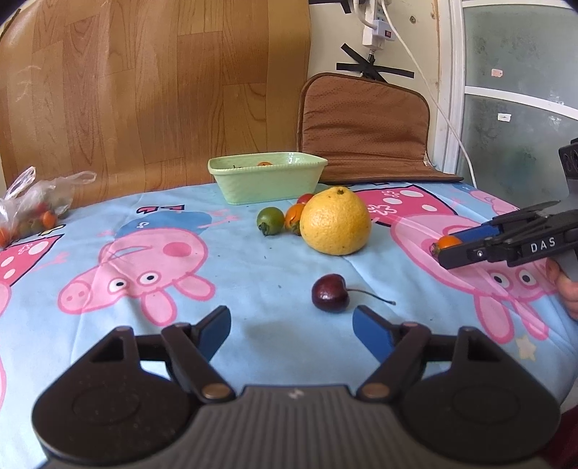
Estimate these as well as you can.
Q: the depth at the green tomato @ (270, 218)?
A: 0.275 metres
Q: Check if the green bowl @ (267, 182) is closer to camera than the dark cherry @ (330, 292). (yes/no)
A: no
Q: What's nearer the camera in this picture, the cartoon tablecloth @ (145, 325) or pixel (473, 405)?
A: pixel (473, 405)
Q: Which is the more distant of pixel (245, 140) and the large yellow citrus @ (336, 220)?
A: pixel (245, 140)
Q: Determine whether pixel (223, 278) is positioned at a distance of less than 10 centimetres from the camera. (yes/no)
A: no
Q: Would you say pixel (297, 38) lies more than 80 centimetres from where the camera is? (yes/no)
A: no
